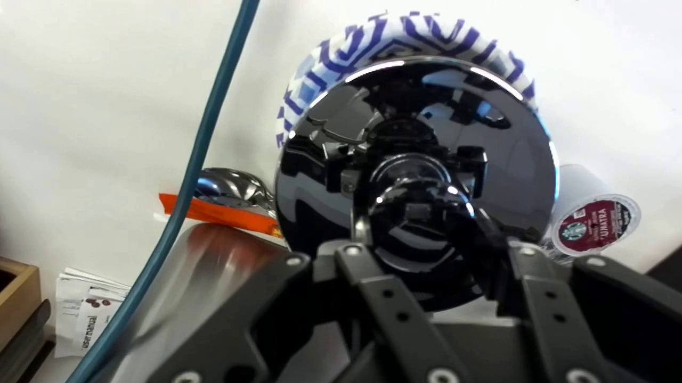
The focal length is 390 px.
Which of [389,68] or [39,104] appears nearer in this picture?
[389,68]

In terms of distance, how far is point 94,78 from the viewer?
0.856 ft

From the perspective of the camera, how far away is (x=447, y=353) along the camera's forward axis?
75 mm

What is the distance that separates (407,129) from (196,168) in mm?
131

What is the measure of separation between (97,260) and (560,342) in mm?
392

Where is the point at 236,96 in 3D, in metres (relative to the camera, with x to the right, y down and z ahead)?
(-0.071, -0.064, 0.261)

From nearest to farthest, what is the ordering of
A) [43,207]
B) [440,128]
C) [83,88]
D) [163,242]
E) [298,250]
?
[440,128], [298,250], [163,242], [83,88], [43,207]

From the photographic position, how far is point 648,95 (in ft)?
0.807

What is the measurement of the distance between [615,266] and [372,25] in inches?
5.75

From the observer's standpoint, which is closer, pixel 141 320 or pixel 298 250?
pixel 298 250

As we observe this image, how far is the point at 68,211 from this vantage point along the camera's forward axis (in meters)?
0.329

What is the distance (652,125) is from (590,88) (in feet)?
0.174

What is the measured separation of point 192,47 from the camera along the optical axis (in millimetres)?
245

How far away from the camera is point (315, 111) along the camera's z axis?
0.177 m

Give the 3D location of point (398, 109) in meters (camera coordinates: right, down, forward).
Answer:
(0.025, -0.037, 0.175)

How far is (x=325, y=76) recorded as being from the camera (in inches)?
8.23

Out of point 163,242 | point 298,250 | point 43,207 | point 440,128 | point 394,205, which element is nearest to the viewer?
point 394,205

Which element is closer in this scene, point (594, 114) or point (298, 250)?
point (298, 250)

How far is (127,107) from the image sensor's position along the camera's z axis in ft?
0.889

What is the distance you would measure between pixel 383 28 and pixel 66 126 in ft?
0.786

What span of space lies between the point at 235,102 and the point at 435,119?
0.477ft

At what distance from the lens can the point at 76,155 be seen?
297 millimetres

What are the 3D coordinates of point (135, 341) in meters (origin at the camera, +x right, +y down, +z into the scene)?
(-0.125, 0.090, 0.236)
